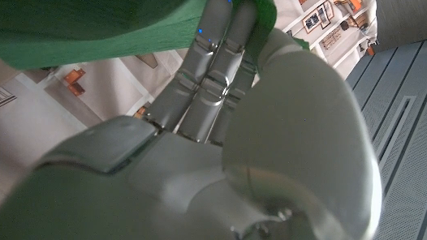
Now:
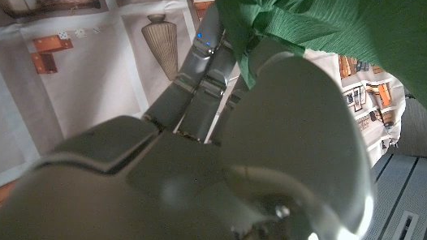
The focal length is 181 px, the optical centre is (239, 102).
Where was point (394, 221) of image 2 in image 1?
[393, 107]
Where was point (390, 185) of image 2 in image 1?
[393, 78]
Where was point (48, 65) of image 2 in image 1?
[78, 89]
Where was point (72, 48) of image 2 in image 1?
[85, 73]
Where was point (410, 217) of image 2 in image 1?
[408, 99]
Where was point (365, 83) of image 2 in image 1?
out of view
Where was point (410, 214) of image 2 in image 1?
[408, 97]
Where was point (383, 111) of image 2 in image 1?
[356, 16]
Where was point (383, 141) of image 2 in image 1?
[360, 44]
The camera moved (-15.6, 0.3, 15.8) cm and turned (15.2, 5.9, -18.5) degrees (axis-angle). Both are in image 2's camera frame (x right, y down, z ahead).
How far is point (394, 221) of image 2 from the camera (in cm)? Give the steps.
In image 1: (393, 107)
Lens distortion: small, but non-square pixels can throw off triangulation
Estimated depth ≈ 128.5 cm
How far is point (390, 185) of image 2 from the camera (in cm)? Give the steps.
In image 1: (393, 78)
Lens distortion: small, but non-square pixels can throw off triangulation
Estimated depth ≈ 155.6 cm
